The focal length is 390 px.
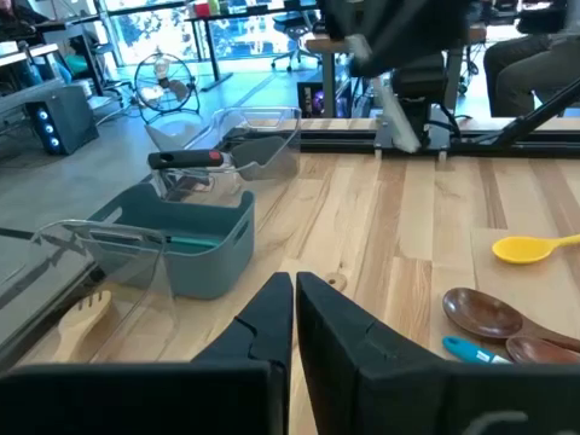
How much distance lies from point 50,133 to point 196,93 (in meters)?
1.490

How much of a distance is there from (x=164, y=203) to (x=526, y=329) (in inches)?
17.75

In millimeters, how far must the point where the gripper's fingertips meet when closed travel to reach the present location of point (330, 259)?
391

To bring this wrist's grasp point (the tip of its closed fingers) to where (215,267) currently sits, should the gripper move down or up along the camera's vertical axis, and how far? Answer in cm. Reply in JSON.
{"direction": "down", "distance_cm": 3.4}

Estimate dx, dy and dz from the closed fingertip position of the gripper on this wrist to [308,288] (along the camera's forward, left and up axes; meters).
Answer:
(-0.017, -0.003, 0.003)

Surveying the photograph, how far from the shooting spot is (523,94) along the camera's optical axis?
1990 millimetres

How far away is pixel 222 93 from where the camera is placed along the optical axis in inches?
163.35

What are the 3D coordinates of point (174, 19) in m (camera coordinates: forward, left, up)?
(4.410, 1.329, 2.275)

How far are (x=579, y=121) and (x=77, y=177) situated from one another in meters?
3.141

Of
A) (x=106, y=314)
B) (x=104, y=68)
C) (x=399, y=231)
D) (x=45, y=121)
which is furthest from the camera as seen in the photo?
(x=104, y=68)

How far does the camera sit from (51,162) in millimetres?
3312

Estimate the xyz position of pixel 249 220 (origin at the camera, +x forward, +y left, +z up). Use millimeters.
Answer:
(473, 50, -4)

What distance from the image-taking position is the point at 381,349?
0.212 ft

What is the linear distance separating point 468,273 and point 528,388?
453 millimetres

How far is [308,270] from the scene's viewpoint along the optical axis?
482mm

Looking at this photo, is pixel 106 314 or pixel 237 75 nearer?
pixel 106 314

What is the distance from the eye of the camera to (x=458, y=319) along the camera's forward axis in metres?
0.378

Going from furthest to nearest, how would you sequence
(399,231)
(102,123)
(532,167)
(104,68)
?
(104,68), (102,123), (532,167), (399,231)

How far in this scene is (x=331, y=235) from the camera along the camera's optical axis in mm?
539

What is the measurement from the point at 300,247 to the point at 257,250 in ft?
0.186

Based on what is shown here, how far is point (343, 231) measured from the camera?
54.2 centimetres

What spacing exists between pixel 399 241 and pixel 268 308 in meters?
0.456

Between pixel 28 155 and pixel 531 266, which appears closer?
pixel 531 266

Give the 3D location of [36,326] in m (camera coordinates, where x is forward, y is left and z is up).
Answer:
(0.418, 0.286, -0.124)

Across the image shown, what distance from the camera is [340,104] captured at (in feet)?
7.249

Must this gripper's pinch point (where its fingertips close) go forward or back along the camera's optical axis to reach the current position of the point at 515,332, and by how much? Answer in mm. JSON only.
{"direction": "forward", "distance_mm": 253}

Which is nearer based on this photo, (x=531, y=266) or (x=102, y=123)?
(x=531, y=266)
